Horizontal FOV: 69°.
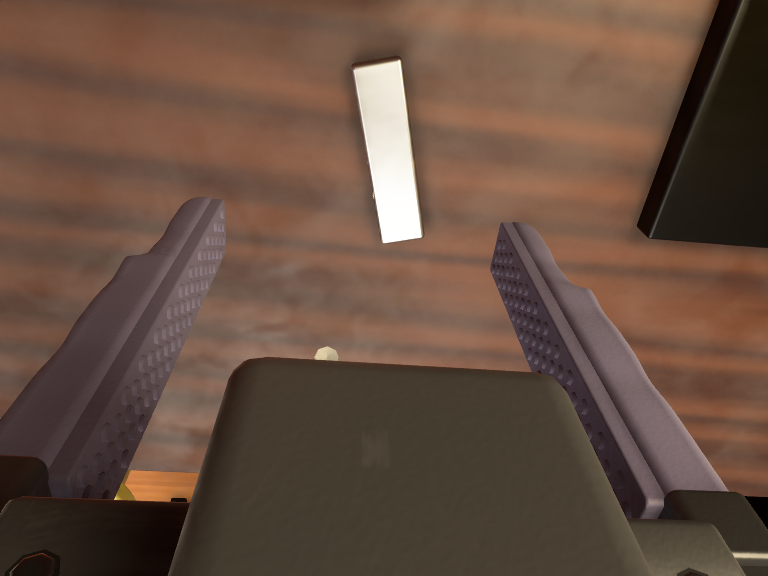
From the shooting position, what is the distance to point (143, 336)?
102 millimetres

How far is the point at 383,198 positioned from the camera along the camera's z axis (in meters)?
0.26

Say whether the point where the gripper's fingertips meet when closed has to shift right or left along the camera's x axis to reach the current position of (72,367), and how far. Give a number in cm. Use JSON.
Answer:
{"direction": "left", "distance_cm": 4.5}

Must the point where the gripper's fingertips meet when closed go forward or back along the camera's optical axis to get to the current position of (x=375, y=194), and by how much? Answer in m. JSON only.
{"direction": "forward", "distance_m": 0.093}

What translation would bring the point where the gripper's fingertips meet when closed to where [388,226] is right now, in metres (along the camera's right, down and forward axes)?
(0.009, -0.014, 0.102)

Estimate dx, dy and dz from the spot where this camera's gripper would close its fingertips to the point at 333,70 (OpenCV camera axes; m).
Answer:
(-0.015, -0.078, 0.071)

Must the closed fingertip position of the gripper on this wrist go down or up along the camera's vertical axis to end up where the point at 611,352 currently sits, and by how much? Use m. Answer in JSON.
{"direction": "down", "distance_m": 0.029}

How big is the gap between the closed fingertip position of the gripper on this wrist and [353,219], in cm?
11.0

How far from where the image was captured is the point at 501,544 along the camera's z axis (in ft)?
0.12

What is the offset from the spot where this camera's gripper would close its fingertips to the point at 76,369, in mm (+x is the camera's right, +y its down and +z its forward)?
(-44, 29, -76)

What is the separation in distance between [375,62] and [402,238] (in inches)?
3.23

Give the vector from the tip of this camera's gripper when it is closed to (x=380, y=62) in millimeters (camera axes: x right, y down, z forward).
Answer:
(5, -78, 63)

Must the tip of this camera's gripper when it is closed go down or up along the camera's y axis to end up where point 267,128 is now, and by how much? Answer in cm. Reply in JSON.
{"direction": "up", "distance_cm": 5.6}

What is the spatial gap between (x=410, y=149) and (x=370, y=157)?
0.060 feet

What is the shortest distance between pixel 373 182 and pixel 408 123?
0.102 feet

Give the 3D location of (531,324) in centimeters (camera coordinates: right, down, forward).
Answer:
(3.5, 0.9, 13.3)

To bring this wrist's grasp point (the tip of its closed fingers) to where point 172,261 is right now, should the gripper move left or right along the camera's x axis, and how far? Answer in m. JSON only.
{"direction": "left", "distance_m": 0.041}

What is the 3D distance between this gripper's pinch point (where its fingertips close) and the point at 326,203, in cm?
10.8

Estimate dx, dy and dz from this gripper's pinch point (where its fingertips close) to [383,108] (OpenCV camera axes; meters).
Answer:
(0.006, -0.062, 0.073)

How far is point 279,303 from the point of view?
0.983ft
